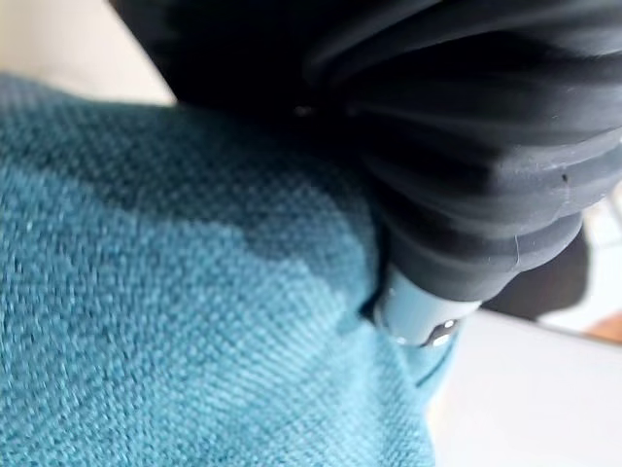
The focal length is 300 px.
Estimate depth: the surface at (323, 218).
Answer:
Approximately 7.7 cm.
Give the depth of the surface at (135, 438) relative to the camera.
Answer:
That's 7.7 cm.
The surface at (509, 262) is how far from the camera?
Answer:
Its depth is about 6.6 cm.
